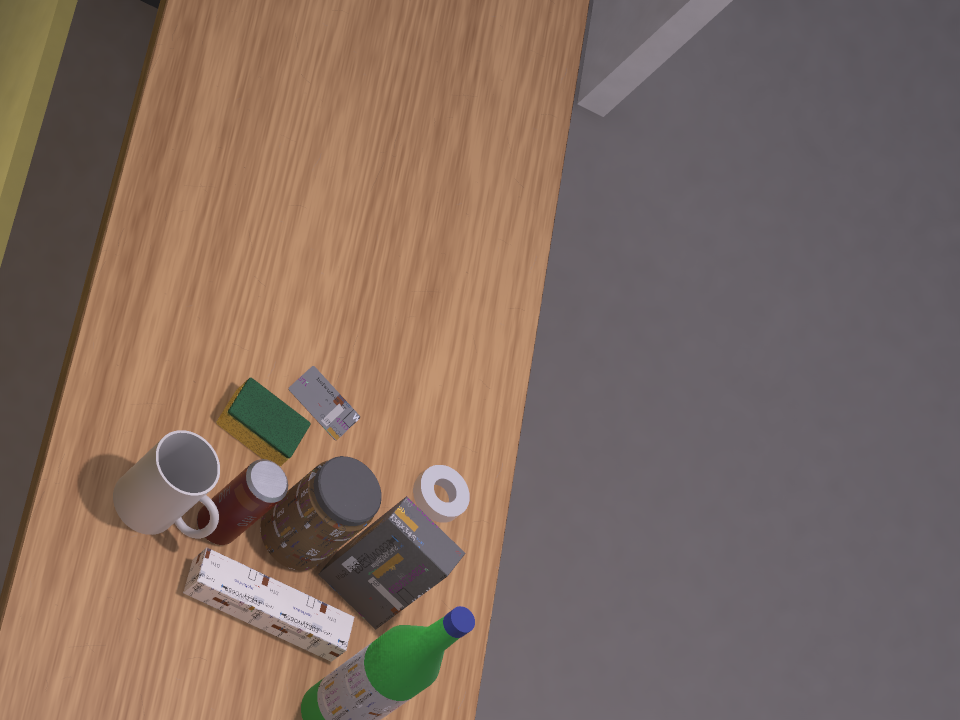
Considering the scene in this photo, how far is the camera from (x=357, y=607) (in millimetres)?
3467

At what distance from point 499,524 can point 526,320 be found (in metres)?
0.31

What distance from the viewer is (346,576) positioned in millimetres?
3443

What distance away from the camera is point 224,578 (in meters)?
3.35

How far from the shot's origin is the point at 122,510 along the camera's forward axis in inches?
131.95

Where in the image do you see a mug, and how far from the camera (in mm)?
(169, 485), 3276 mm

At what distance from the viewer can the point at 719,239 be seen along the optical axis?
5.17m

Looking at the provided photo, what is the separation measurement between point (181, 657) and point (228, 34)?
0.86m

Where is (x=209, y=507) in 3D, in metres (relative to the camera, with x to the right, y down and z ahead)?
(-0.302, 0.165, 3.312)

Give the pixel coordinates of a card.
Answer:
(324, 403)

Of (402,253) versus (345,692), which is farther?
(402,253)

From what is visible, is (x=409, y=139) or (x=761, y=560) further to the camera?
(x=761, y=560)

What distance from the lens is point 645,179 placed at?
5136 mm

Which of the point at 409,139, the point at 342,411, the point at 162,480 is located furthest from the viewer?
the point at 409,139

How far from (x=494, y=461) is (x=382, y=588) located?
321 mm

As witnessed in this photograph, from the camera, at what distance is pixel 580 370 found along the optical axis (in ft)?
15.96

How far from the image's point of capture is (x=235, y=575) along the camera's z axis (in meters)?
3.36

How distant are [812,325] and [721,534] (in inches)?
20.10

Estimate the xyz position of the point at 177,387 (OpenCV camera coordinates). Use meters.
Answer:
(-0.355, 0.032, 3.480)
